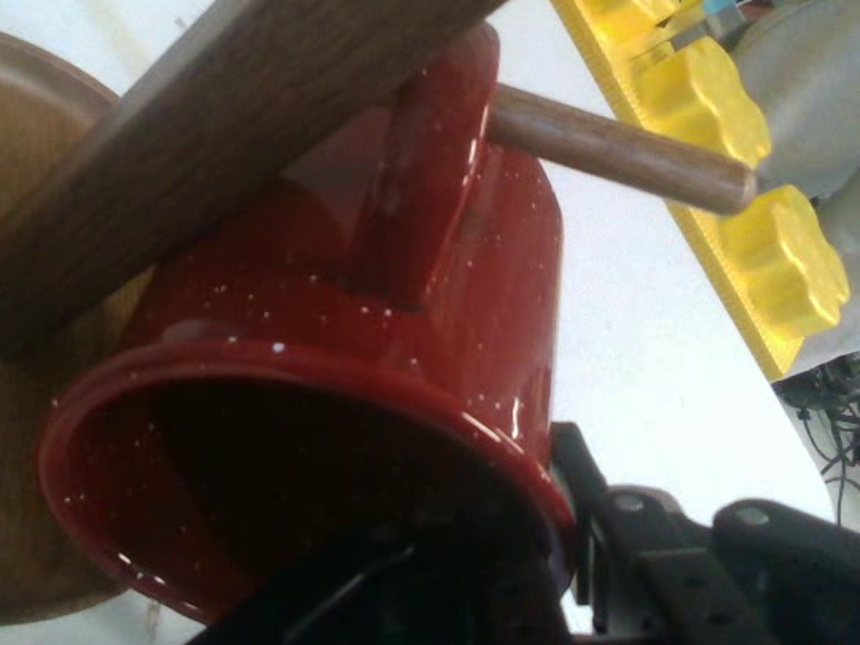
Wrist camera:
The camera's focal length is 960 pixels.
The physical length of the peg comes to roughly 4.5cm.
The depth of the peg is 15.9cm.
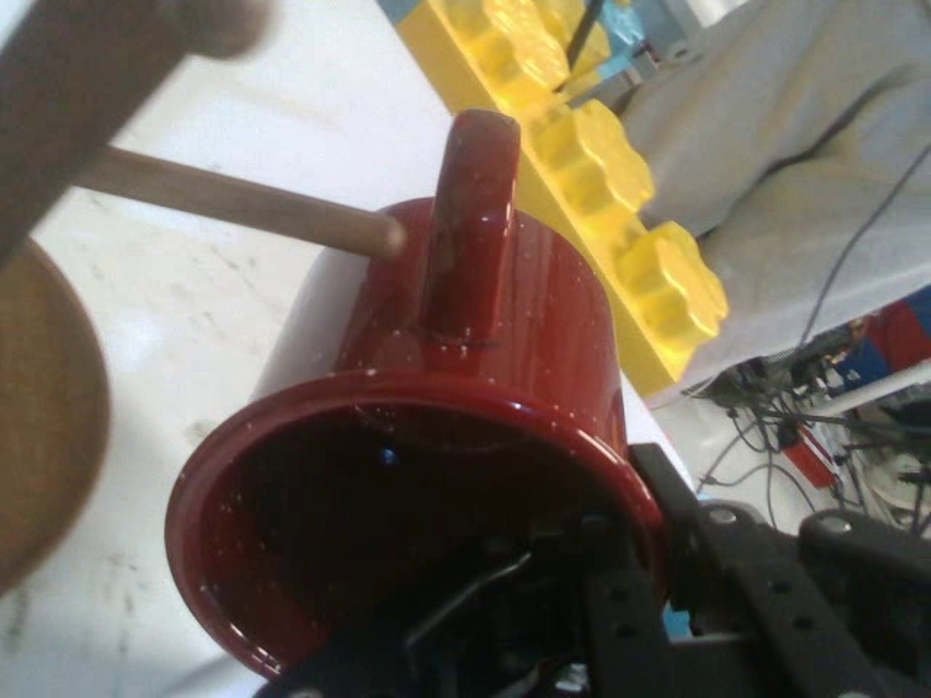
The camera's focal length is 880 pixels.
The physical length of the tree peg comes to roughly 6.0cm.
The depth of the tree peg is 18.0cm.
